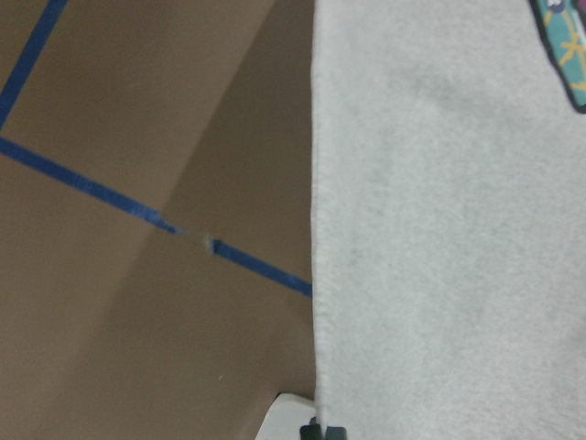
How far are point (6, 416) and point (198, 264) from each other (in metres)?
0.17

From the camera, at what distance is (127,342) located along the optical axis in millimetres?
317

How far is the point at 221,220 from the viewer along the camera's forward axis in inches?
12.77

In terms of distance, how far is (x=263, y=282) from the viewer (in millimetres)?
333

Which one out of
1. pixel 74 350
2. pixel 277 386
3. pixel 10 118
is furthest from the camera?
pixel 277 386

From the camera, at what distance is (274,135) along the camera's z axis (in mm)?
328

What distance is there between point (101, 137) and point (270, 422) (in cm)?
25.3

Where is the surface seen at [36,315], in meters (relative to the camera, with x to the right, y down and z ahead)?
(-0.183, 0.066, 0.302)

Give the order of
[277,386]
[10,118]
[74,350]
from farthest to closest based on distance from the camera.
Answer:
[277,386]
[74,350]
[10,118]

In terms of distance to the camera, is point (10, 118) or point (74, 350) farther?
point (74, 350)

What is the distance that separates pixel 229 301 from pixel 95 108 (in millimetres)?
169

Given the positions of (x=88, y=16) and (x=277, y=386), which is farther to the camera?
(x=277, y=386)

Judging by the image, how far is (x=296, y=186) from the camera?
333 millimetres

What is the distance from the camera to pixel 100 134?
0.986ft

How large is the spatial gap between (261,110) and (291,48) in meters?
0.05

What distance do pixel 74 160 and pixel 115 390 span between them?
0.17 meters

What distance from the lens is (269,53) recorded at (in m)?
0.32

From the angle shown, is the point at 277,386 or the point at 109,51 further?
the point at 277,386

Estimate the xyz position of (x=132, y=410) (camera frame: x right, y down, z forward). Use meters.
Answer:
(-0.122, 0.142, 0.323)

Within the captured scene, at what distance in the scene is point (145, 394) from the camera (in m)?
0.32

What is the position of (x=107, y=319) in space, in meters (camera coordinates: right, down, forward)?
(-0.136, 0.071, 0.313)

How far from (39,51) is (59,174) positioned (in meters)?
0.08

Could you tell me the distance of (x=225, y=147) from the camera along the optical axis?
0.32 metres
